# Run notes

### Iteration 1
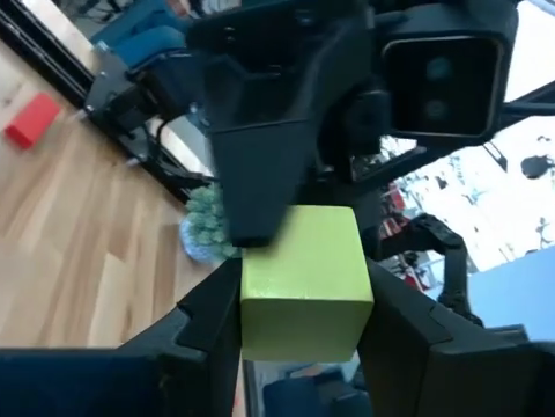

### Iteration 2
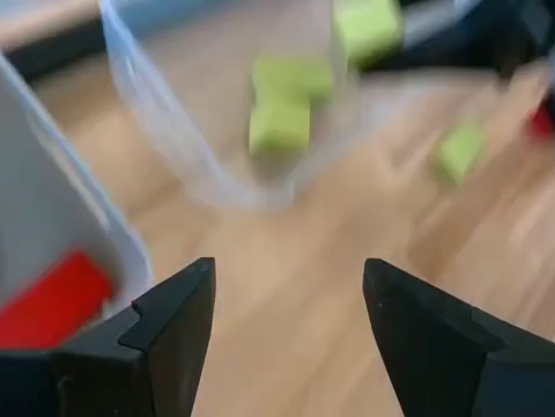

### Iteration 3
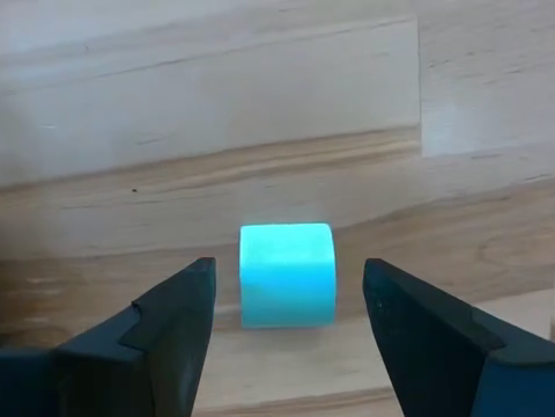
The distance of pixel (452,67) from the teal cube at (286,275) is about 8cm.
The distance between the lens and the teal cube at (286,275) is 11cm.
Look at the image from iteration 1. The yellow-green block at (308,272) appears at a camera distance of 9cm.
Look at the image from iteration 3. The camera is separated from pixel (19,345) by 13cm.
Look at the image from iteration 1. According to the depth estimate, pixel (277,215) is 9cm from the camera.
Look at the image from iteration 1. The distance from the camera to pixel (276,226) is 9cm.
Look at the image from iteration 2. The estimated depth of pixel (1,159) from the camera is 19cm.
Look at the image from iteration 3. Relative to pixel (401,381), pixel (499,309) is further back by 5cm.
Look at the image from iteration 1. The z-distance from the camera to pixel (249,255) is 9cm.
